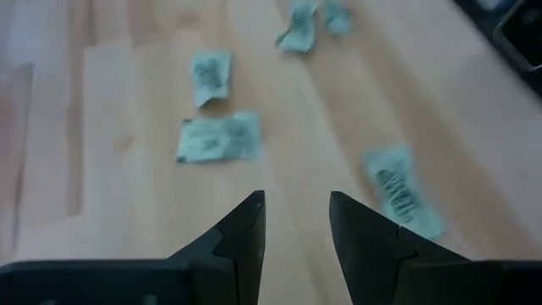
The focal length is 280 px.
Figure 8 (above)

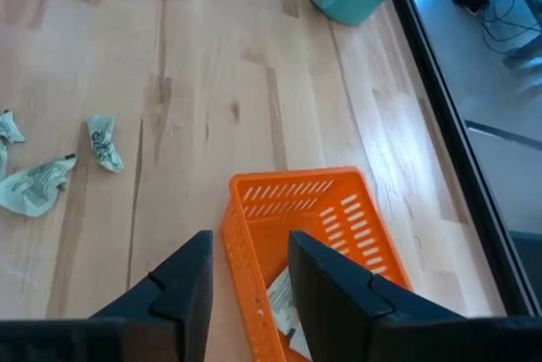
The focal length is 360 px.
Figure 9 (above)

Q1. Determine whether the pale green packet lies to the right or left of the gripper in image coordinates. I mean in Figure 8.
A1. right

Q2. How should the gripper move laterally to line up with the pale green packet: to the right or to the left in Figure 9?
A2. left

